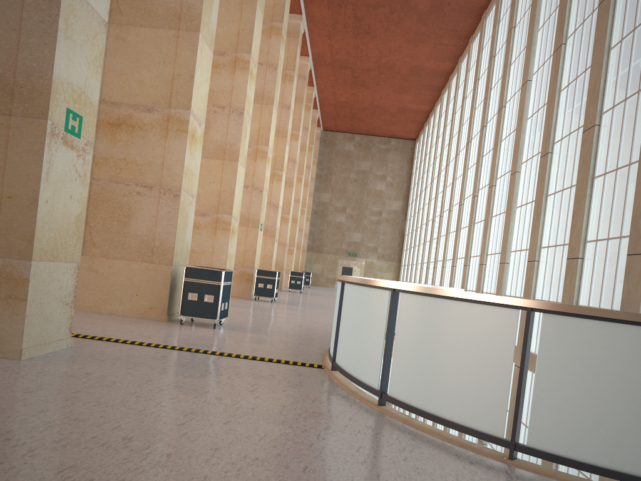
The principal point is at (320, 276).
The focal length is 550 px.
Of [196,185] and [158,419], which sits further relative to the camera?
[196,185]

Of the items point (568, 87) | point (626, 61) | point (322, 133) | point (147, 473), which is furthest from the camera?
point (322, 133)

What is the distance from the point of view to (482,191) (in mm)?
26935

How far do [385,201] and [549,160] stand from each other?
43981 mm

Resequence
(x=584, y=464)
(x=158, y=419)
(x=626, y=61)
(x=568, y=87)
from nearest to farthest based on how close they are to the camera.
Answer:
(x=584, y=464) → (x=158, y=419) → (x=626, y=61) → (x=568, y=87)

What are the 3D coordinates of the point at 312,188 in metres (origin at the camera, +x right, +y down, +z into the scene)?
(-0.93, -9.63, 60.67)

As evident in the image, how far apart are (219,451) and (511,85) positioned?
908 inches

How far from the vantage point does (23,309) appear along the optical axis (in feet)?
26.5

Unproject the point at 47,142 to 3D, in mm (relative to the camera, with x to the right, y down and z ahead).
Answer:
(-3995, -1968, 8117)

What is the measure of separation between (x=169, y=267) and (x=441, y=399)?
383 inches

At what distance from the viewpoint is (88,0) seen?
8779 mm

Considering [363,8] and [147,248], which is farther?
[363,8]

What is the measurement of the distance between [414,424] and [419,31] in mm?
32789

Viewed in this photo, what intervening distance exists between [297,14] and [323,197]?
1129 inches

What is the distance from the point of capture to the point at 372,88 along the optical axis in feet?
151

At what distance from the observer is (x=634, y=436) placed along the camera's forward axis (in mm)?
5369

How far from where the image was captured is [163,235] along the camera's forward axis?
14662 mm

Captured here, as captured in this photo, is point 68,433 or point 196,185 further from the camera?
point 196,185

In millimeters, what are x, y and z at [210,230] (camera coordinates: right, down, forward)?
(-4246, -1769, 21290)

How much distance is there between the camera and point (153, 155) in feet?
48.2

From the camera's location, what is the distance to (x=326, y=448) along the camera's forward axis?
572 cm

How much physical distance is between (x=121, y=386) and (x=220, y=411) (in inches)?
61.6

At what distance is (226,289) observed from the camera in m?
14.8
